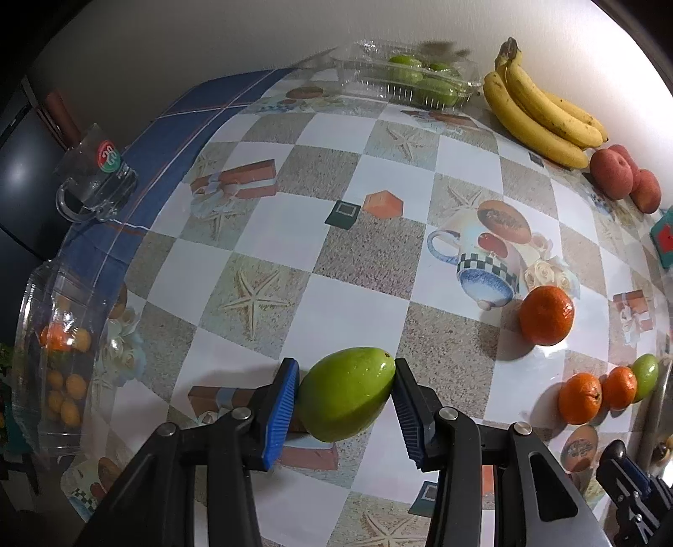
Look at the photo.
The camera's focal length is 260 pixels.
Guess how far the checkered tablecloth at x=379, y=261 is from the lens. Answer in centimetres.
Answer: It's roughly 17.3 centimeters from the lens.
From the camera's point of view, is point x=372, y=507 or point x=189, y=325 farther away?
Answer: Probably point x=189, y=325.
If I drew a straight line from point x=189, y=325 to the green mango at x=345, y=394, how long would it be in centimetres?
Answer: Roughly 13.3 centimeters in a straight line.
What's the depth to the green mango at x=345, y=394 in centimetres?
Answer: It's about 9.6 centimeters away.
Tell me if point x=335, y=420 is beyond 4 centimeters from the camera.
Answer: Yes
What's the spatial distance between the checkered tablecloth at x=379, y=261 and point x=499, y=300 in centimetres?
Answer: 9.1 centimeters
Which is nearer in depth, point x=319, y=434 or point x=499, y=300?
Answer: I'd say point x=319, y=434.
